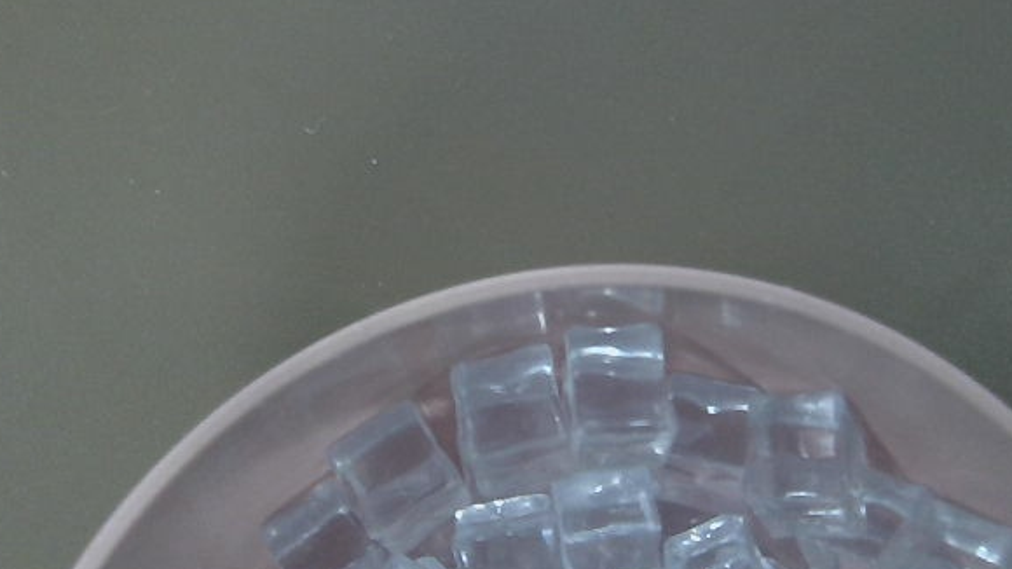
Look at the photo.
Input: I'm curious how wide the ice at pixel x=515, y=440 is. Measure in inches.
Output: About 0.8 inches.
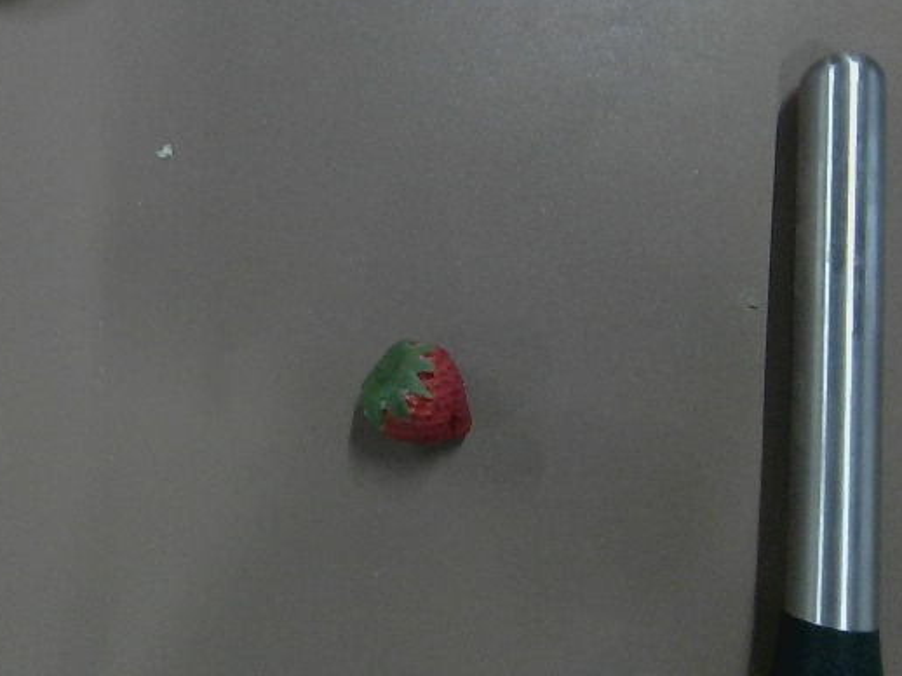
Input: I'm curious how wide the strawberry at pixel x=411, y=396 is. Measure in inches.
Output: About 1.2 inches.
